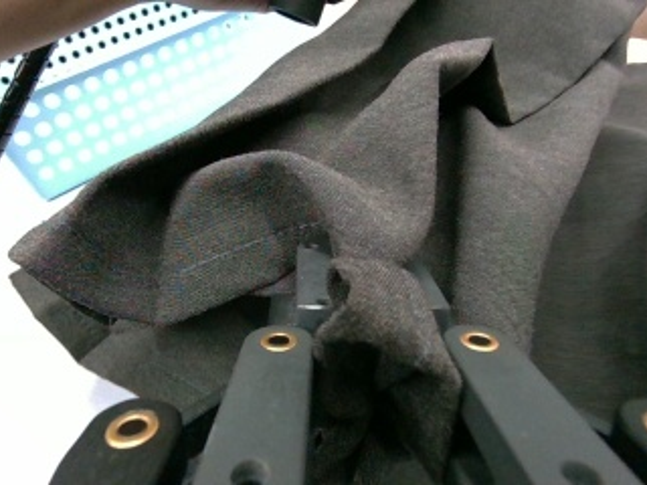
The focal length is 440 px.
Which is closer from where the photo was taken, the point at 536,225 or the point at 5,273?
the point at 536,225

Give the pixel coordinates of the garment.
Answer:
[451, 152]

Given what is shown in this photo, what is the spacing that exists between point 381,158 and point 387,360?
0.07 metres

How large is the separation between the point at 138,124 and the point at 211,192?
0.28 meters

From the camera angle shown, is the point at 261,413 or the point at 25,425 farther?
the point at 25,425

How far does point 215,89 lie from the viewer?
0.38 m

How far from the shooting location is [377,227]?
0.10 metres

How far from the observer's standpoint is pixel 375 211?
0.326 ft

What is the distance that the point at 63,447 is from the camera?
19.5cm

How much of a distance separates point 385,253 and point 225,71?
13.31 inches

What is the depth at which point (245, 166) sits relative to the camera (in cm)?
11.5

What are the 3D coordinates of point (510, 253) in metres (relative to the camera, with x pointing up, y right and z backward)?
(-0.003, 0.054, -0.129)

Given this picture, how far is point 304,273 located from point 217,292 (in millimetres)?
38

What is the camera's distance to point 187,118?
0.38 metres

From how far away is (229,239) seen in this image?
122 mm

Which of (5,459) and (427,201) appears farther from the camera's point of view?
(5,459)

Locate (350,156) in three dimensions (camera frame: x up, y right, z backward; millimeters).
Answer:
(25, 8, -131)

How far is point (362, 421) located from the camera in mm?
77
